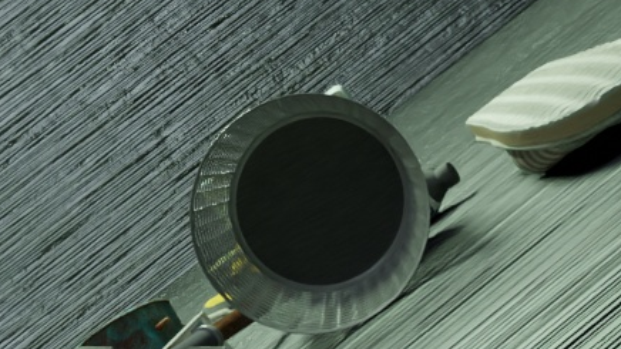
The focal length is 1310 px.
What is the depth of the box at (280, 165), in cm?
144.4
